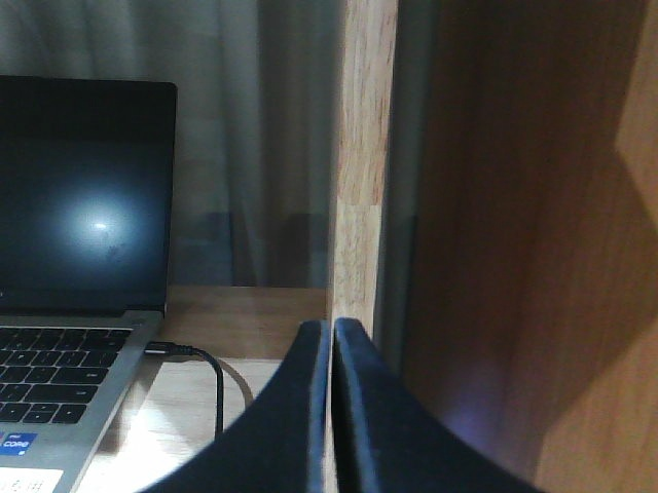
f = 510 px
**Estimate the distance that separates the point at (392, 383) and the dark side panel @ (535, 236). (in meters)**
0.339m

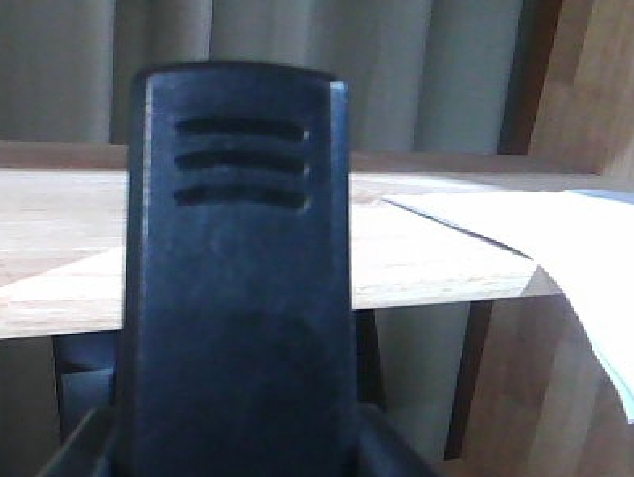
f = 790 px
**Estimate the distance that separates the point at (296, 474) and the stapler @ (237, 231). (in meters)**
0.031m

